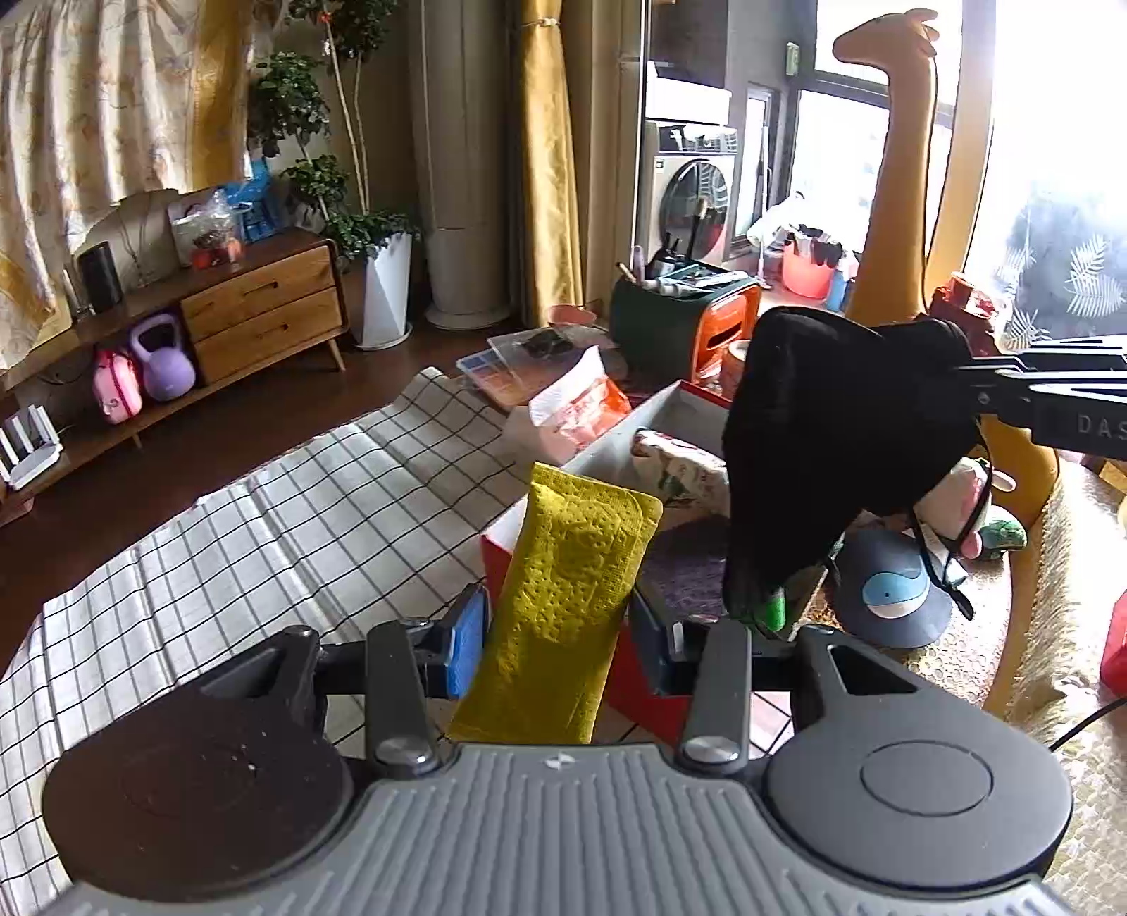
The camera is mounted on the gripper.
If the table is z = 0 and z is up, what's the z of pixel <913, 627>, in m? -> About 0.016 m.
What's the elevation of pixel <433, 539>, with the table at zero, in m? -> About 0.000 m.
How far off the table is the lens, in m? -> About 0.363 m.
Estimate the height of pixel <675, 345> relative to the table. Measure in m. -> About 0.078 m.
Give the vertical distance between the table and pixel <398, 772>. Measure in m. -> About 0.299 m.
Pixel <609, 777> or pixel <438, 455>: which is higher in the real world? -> Pixel <609, 777>.
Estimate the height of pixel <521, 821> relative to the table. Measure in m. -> About 0.303 m.
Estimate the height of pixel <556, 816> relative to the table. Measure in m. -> About 0.303 m.
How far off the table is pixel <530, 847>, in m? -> About 0.305 m.
